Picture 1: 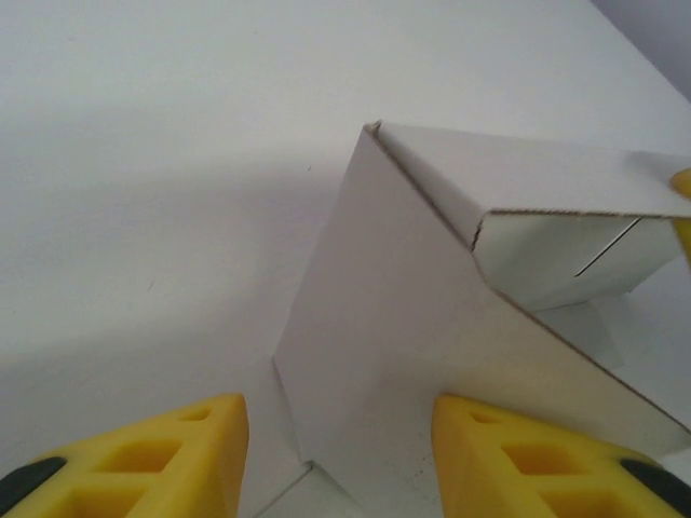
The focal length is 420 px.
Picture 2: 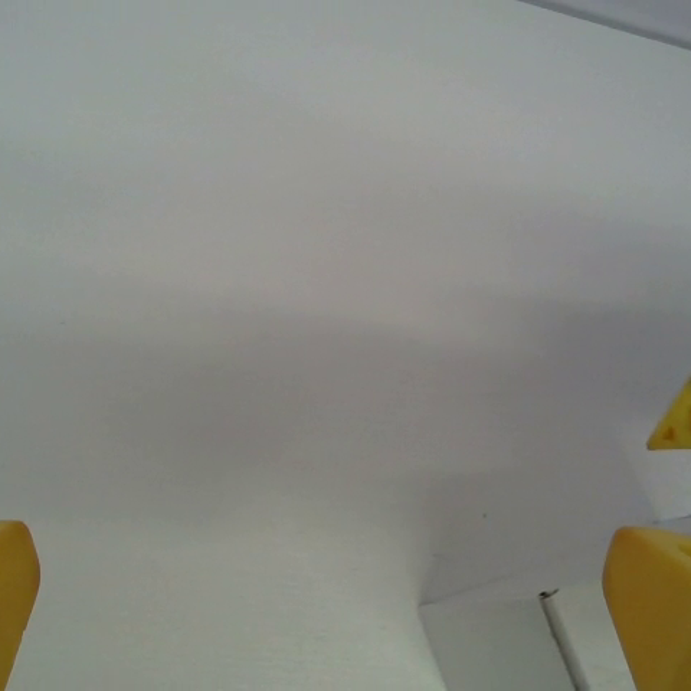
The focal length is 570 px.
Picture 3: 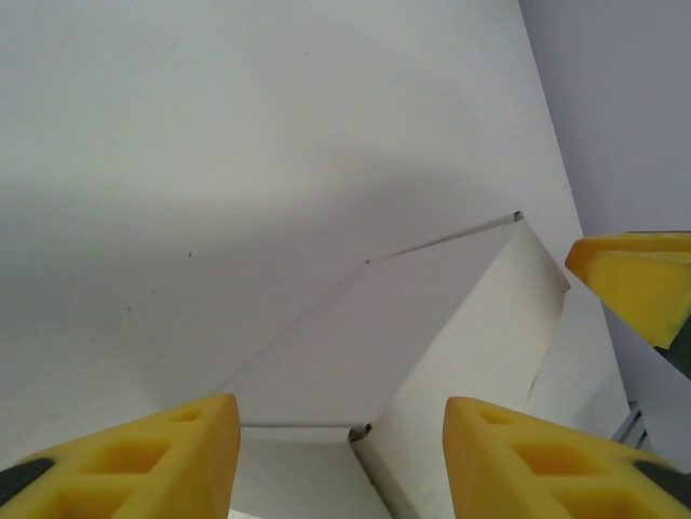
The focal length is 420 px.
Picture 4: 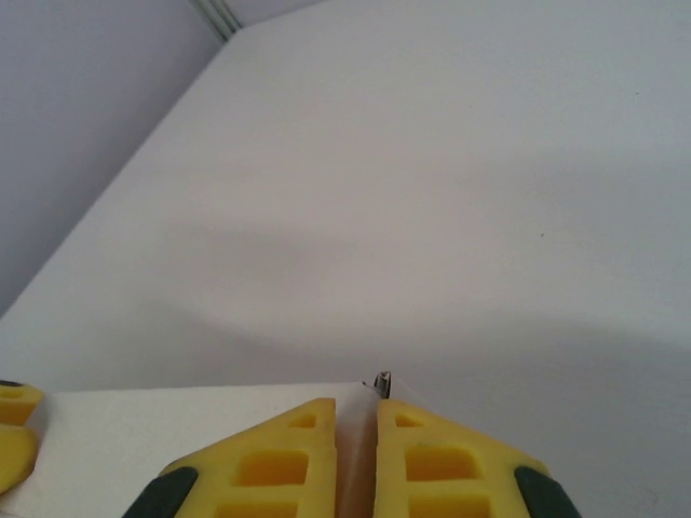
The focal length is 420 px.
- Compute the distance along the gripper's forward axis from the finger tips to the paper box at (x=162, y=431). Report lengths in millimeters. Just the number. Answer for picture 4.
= 28
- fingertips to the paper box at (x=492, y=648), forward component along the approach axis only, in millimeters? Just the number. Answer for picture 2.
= 105
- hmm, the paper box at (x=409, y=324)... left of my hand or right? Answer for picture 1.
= right
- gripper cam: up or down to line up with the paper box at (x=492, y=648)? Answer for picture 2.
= down
